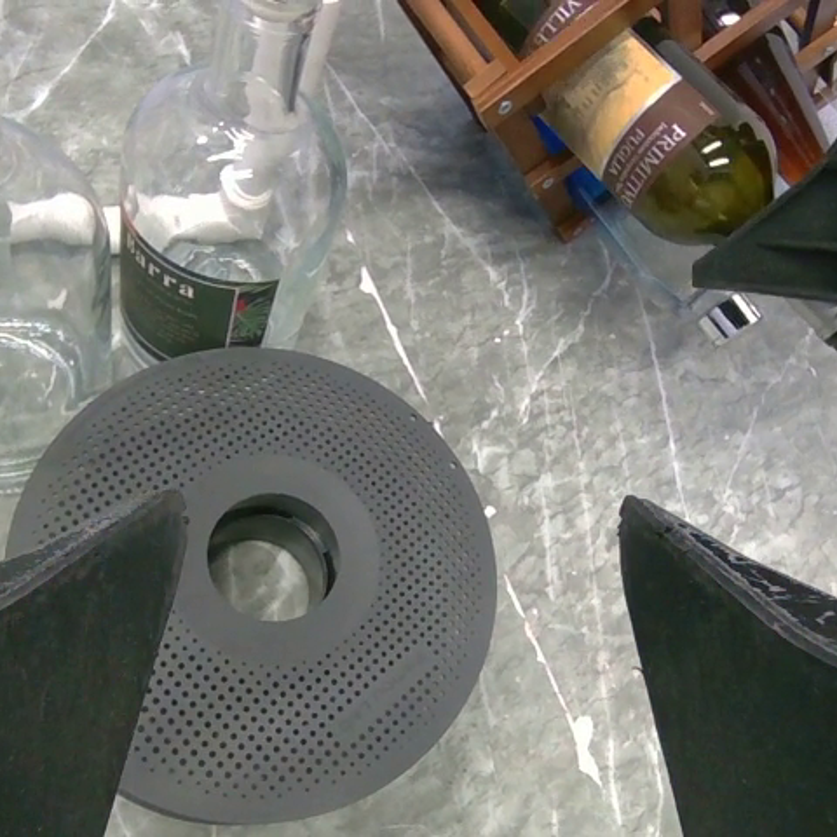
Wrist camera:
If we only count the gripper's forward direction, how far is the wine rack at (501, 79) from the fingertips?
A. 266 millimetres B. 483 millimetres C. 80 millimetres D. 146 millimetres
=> A.
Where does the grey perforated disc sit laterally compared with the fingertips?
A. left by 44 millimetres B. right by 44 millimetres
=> A.
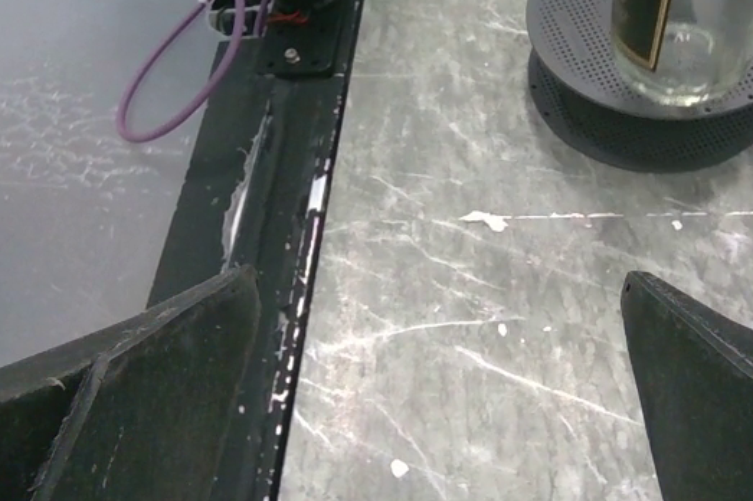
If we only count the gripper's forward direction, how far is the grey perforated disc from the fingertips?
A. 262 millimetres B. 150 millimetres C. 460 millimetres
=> A.
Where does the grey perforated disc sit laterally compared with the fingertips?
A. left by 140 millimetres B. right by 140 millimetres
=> B.
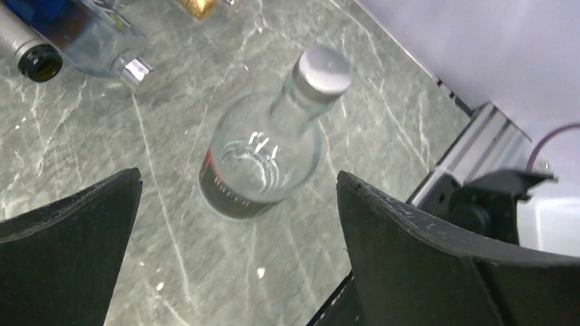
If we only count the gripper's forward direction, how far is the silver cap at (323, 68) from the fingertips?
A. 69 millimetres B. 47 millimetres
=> A.
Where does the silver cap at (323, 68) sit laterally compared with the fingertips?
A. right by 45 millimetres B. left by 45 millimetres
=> A.
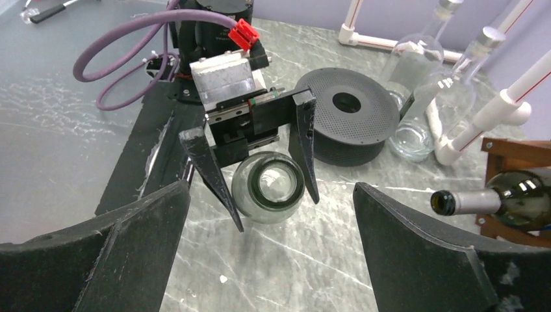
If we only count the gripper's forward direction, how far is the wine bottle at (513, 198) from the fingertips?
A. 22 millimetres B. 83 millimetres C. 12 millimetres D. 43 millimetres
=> B.
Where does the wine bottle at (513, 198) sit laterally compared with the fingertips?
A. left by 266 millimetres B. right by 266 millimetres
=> B.
